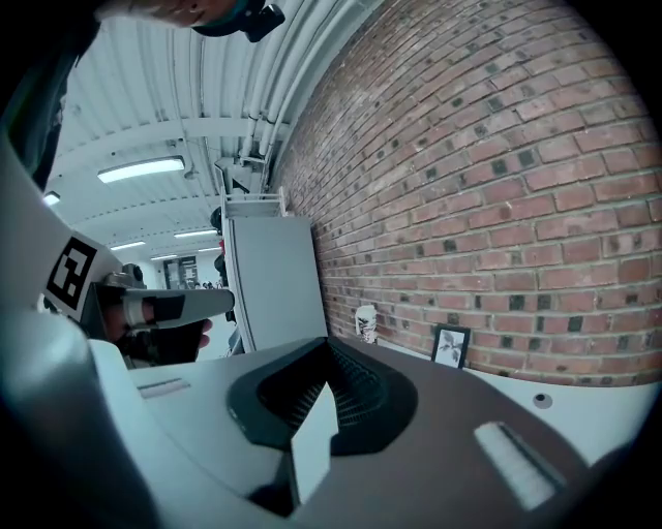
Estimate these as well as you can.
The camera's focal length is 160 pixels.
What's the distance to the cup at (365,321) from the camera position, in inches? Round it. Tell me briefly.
The cup at (365,321) is at a depth of 24 inches.
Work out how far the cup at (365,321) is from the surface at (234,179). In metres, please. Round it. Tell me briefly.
Measured in 3D, the distance from the cup at (365,321) to the surface at (234,179) is 2.34 metres.
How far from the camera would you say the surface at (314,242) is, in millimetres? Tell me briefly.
Seen from the camera, the surface at (314,242) lies at a depth of 1165 millimetres.
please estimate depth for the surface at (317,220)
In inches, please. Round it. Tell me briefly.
The estimated depth of the surface at (317,220) from the camera is 43 inches.
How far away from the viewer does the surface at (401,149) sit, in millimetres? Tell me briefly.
The z-distance from the camera to the surface at (401,149) is 467 millimetres.
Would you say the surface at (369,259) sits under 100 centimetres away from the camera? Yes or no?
yes
